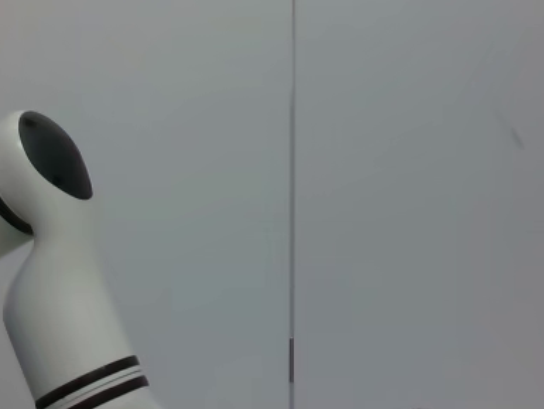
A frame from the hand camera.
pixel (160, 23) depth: 887 mm
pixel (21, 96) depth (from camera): 863 mm
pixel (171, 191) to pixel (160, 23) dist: 176 mm
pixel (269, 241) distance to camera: 894 mm
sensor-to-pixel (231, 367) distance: 884 mm
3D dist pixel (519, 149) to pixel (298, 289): 286 mm
